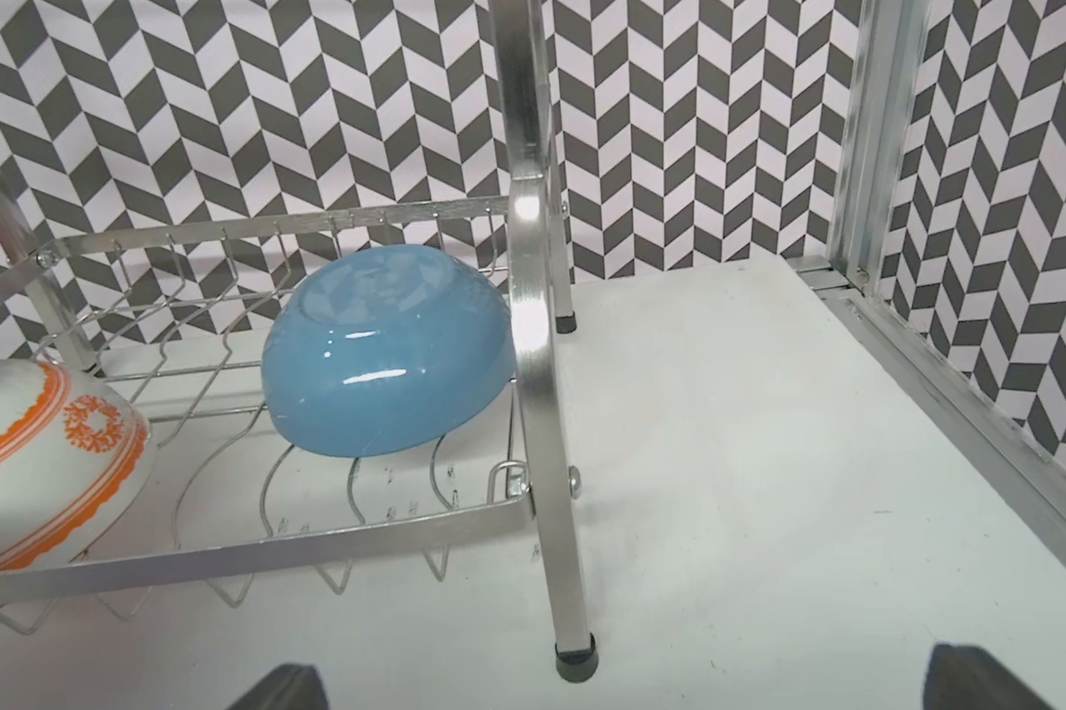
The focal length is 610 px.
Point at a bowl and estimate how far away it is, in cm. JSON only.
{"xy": [387, 355], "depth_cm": 24.0}
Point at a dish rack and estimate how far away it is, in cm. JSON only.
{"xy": [160, 332], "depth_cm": 44.8}
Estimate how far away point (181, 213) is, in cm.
42.7
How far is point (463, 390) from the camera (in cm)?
25.0
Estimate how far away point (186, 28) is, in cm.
37.9
